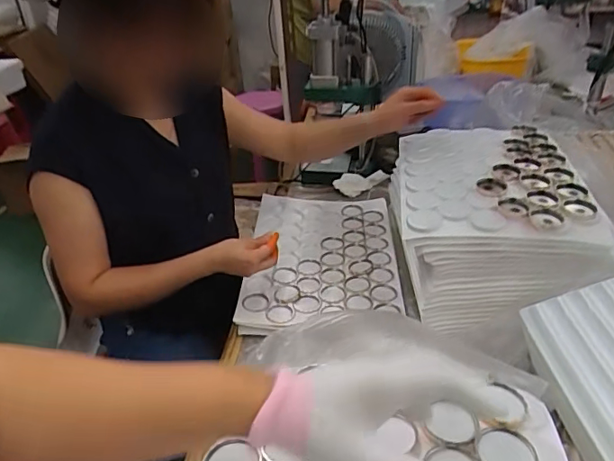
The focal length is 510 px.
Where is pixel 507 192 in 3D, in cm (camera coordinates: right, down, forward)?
(32.3, -6.2, 81.7)

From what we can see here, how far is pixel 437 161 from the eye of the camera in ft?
3.157

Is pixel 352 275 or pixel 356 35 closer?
pixel 352 275

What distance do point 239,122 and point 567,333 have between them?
734 mm

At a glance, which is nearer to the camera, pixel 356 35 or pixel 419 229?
pixel 419 229

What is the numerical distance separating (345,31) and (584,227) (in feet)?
2.542

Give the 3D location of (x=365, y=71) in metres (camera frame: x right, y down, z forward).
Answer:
(0.144, -0.387, 1.235)

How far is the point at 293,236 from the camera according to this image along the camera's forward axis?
46.10 inches

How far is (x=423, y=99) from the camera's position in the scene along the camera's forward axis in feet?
3.245

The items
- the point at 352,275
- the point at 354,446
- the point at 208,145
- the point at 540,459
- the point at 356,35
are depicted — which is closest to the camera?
the point at 354,446

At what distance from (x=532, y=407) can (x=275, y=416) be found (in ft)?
0.910

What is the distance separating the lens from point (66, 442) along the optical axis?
0.318 metres

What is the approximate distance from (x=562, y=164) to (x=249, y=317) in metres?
0.616

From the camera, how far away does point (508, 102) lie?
1265mm

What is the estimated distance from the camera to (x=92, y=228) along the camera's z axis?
0.872 m

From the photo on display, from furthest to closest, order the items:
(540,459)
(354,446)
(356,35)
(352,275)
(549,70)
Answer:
(549,70) → (356,35) → (352,275) → (540,459) → (354,446)

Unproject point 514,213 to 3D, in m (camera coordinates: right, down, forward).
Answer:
(0.315, -0.025, 0.770)

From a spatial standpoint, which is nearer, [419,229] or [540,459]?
[540,459]

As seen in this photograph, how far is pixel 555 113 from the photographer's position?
1.434 m

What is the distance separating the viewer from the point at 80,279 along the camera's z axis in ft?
3.024

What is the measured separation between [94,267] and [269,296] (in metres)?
0.321

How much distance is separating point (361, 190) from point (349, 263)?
1.236 feet

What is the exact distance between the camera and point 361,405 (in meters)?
0.320
